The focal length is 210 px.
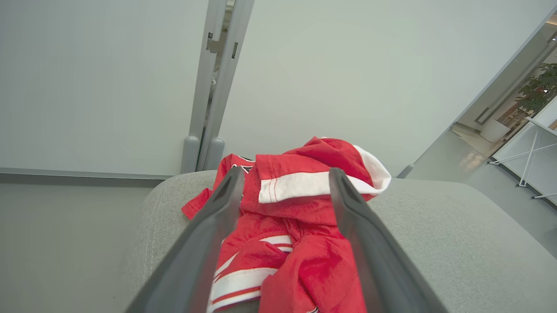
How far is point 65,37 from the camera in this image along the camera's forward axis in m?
0.380

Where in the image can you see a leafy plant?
(537, 89)

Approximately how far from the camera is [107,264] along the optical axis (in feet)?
1.590

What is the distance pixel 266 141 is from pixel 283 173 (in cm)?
47.5

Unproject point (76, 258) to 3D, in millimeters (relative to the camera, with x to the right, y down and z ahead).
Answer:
(-463, 237, 469)

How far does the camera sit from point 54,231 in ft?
1.602

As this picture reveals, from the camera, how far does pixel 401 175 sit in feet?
3.654

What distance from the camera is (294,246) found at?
8.16 inches

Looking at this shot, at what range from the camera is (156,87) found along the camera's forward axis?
1.613ft

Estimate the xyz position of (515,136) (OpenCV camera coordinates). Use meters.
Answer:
(3.151, -0.251, 2.680)

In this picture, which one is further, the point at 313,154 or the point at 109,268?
the point at 109,268

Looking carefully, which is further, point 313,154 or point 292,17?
point 292,17

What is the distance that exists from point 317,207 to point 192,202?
16.7 centimetres

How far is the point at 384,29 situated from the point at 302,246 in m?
0.614

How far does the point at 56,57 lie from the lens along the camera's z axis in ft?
1.290

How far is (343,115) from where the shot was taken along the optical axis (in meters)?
0.722

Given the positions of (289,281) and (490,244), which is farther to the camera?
(490,244)

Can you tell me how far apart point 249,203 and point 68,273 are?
0.518 m
